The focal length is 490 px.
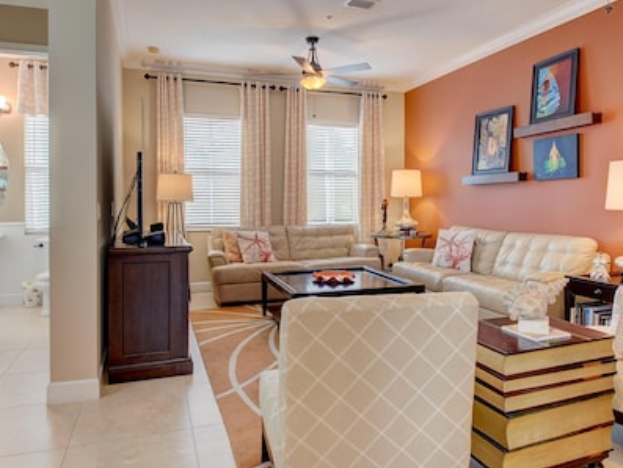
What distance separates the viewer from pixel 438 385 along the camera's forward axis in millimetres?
1657

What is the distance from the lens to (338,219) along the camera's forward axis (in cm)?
725

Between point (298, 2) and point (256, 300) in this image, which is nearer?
point (298, 2)

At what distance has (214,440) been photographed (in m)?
2.62

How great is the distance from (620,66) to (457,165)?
7.97ft

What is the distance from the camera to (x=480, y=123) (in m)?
5.50

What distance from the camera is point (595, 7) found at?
3.98 m

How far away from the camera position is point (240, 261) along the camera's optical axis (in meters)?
5.98

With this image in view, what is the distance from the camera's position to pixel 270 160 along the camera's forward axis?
266 inches

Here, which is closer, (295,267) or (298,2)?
(298,2)

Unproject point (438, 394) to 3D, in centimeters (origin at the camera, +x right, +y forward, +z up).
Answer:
(43, 167, -54)

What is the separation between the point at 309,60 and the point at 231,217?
7.92 feet

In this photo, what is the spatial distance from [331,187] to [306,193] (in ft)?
1.45

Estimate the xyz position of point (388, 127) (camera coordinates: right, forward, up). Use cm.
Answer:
(118, 733, 163)

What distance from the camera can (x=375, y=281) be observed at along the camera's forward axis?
4442 mm

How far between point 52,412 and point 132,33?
151 inches

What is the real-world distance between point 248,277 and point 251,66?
2.77 metres

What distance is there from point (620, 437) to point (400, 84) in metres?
5.62

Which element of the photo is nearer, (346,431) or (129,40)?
(346,431)

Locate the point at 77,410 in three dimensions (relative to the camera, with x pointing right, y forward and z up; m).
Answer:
(-1.36, 3.02, -1.02)

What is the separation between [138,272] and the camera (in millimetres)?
3511

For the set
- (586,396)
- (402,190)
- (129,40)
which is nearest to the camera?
(586,396)

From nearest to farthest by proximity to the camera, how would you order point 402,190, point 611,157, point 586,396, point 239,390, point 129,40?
point 586,396 → point 239,390 → point 611,157 → point 129,40 → point 402,190
